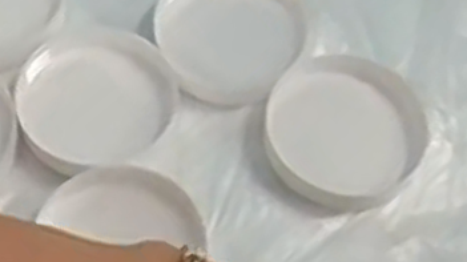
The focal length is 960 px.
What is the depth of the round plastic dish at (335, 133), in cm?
46.8
